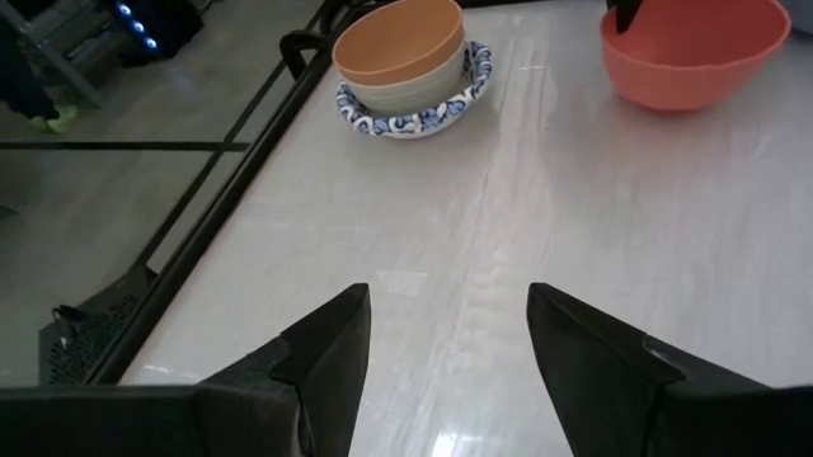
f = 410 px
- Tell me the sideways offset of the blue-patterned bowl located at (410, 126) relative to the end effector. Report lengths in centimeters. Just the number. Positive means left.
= +1.1
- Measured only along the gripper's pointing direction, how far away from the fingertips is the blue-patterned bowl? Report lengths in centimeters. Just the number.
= 38.8
